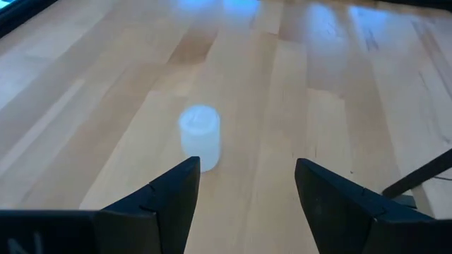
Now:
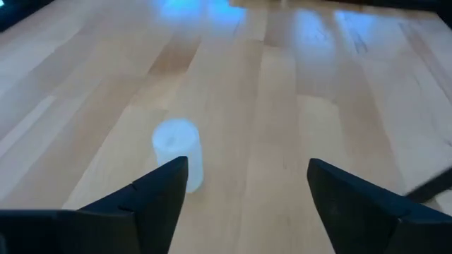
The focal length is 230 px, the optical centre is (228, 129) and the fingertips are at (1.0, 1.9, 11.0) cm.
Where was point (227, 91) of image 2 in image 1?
[241, 81]
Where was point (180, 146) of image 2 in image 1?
[202, 129]
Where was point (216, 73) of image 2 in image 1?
[232, 63]
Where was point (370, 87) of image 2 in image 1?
[377, 85]
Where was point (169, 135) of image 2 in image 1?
[194, 119]
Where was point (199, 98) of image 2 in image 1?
[216, 87]
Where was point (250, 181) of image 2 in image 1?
[260, 165]
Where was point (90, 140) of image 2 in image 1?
[117, 122]
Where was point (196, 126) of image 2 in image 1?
[217, 112]
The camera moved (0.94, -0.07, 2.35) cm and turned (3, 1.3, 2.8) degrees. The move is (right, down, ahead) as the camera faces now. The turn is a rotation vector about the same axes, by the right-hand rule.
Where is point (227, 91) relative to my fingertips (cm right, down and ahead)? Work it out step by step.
In image 1: (241, 81)
Lens distortion: small
Corrected for the turn = (241, 81) rotated by (-3, -1.3, -2.8) degrees = (234, 93)
Parallax in x = 234 - 227 = 7 px, too small to triangulate
Depth ≈ 27.7 cm
Right of the camera = (x - centre x) · depth / focal length = (227 - 228) · 27.7 / 230 = -0.1 cm
Down from the camera = (y - centre y) · depth / focal length = (91 - 129) · 27.7 / 230 = -4.6 cm
From the fingertips = (right, down, depth) - fingertips = (-0.1, -4.6, 27.7) - (1.0, 1.9, 11.0) = (-1.1, -6.5, 16.7) cm
Between the fingers? no
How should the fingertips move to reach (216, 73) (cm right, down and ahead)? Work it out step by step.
In image 1: (232, 63)
Lens distortion: small
Corrected for the turn = (232, 63) rotated by (-3, -1.3, -2.8) degrees = (224, 76)
Parallax in x = 224 - 216 = 8 px, too small to triangulate
Depth ≈ 29.9 cm
Right of the camera = (x - centre x) · depth / focal length = (216 - 228) · 29.9 / 230 = -1.6 cm
Down from the camera = (y - centre y) · depth / focal length = (73 - 129) · 29.9 / 230 = -7.3 cm
From the fingertips = (right, down, depth) - fingertips = (-1.6, -7.3, 29.9) - (1.0, 1.9, 11.0) = (-2.6, -9.2, 18.9) cm
Between the fingers? no
